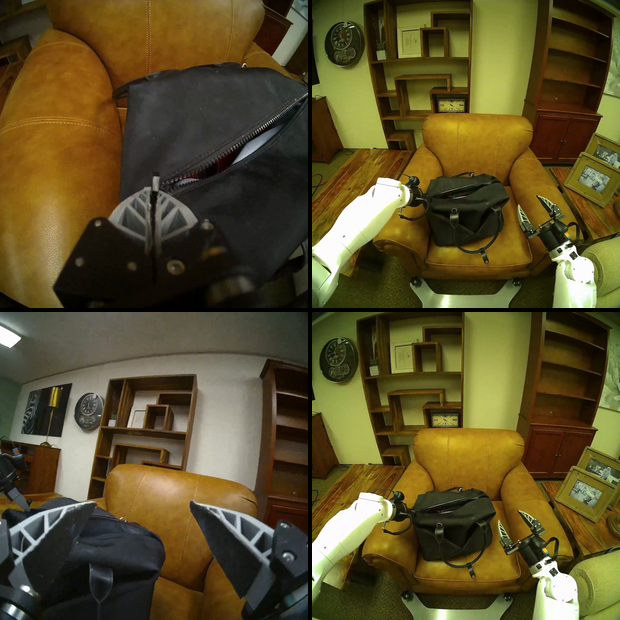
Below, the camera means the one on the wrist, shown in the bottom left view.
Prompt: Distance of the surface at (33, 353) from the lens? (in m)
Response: Roughly 1.97 m from the viewpoint.

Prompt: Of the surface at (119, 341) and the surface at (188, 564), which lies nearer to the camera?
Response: The surface at (188, 564) is closest.

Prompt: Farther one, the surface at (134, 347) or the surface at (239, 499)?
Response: I think the surface at (134, 347).

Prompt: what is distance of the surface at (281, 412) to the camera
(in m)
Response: Close to 1.44 m.

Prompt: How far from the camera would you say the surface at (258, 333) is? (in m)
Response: I'd say 1.24 m.

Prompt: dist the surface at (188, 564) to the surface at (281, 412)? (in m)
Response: Close to 1.78 m.

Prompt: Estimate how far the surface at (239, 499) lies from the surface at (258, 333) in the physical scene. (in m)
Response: 1.81 m

